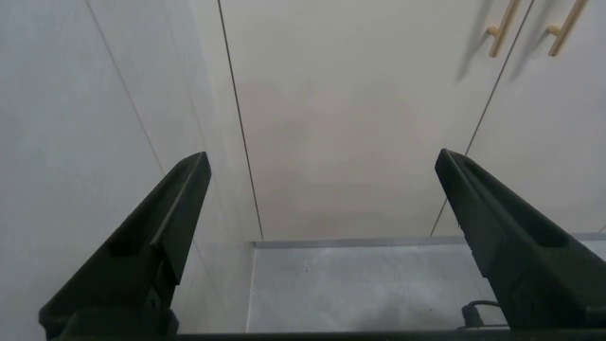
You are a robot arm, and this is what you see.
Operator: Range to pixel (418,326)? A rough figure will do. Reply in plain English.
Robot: Close to 712 mm.
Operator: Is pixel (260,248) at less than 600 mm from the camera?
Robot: nope
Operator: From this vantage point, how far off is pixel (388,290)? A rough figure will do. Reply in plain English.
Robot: It's roughly 764 mm from the lens.
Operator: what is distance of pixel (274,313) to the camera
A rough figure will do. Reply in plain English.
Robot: Roughly 722 mm from the viewpoint.
